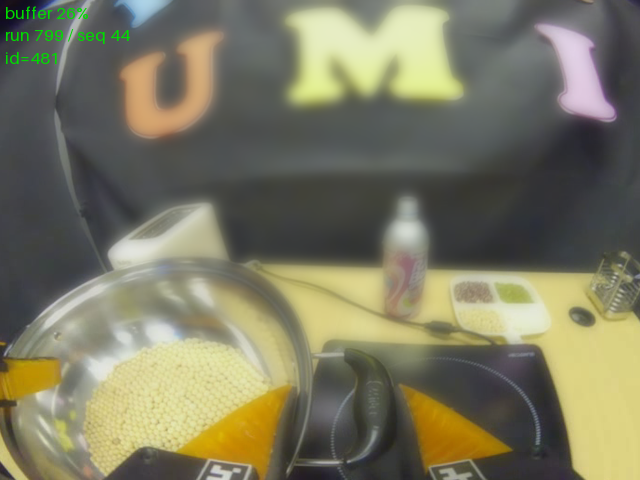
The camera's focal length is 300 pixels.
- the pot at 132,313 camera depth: 246 millimetres.
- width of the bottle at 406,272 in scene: 63 millimetres.
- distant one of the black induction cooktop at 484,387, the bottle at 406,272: The bottle.
